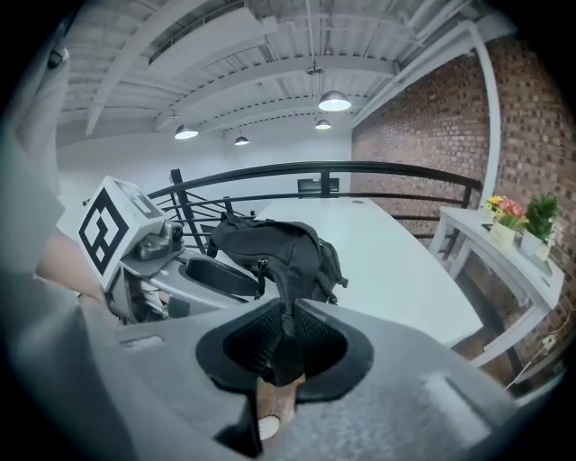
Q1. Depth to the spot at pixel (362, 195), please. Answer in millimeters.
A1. approximately 909 millimeters

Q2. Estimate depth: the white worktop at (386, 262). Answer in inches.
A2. approximately 10.9 inches

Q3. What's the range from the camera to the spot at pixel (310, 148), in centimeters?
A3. approximately 515.1 centimeters

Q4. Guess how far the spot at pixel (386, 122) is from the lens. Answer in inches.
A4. approximately 83.2 inches

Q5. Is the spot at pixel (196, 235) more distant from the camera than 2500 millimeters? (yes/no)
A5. no

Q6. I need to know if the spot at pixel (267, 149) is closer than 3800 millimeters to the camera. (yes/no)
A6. no

